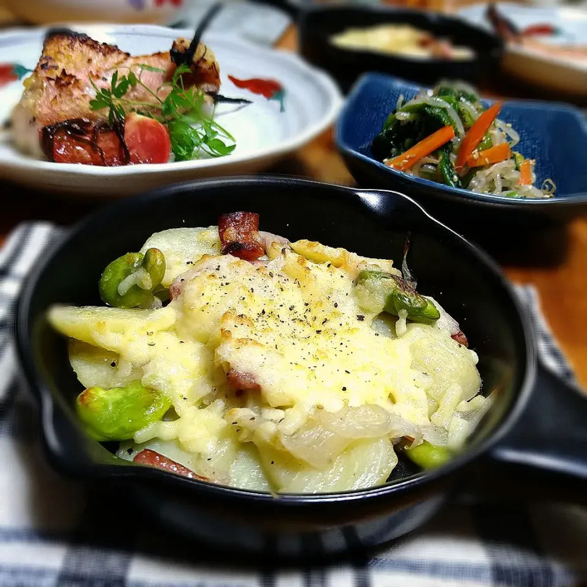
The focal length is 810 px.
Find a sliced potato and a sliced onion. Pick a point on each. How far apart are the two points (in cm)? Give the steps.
Sliced potato: at (336, 477), depth: about 27.9 cm
Sliced onion: at (369, 422), depth: about 28.2 cm
Difference in the image plane: about 2.2 cm
Depth difference = 28.2 - 27.9 = 0.3 cm
Total distance = sqrt(difference in the image plane^2 + depth difference^2) = sqrt(2.2^2 + 0.3^2) = 2.2 cm
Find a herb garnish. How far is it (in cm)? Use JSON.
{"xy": [168, 112], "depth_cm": 35.6}
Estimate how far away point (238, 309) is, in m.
0.30
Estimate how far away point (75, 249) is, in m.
0.30
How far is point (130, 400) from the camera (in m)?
0.29
